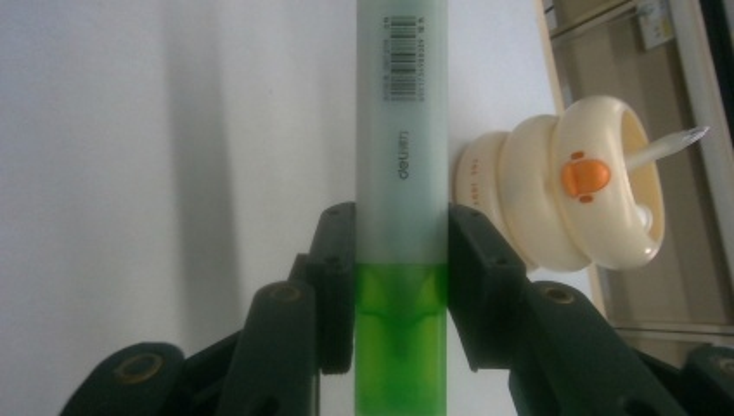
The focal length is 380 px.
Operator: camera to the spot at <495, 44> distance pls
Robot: Roughly 343 mm.
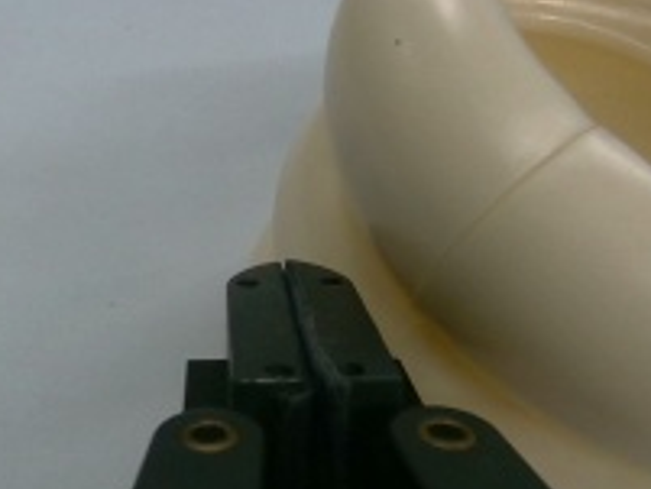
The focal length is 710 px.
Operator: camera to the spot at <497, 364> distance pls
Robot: Roughly 86 mm.
